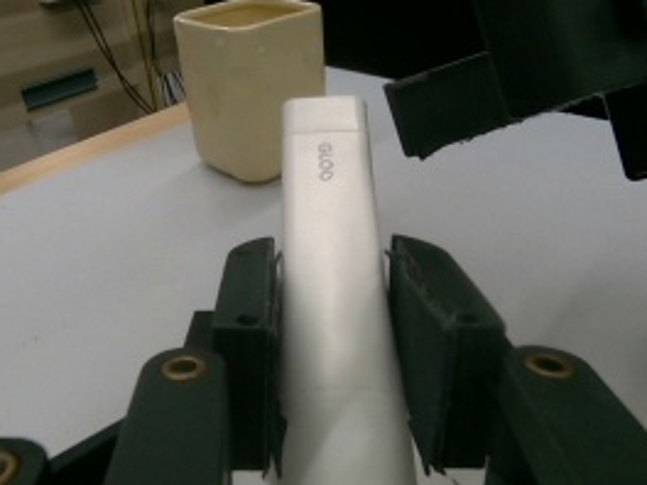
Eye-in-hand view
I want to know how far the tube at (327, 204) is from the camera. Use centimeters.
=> About 9.6 centimeters
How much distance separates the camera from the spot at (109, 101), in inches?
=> About 59.6 inches
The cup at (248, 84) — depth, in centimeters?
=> About 33.4 centimeters
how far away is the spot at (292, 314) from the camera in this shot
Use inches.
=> About 3.4 inches
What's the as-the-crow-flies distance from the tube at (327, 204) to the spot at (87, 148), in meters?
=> About 0.470 meters
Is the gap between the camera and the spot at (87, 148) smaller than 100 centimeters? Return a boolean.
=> True
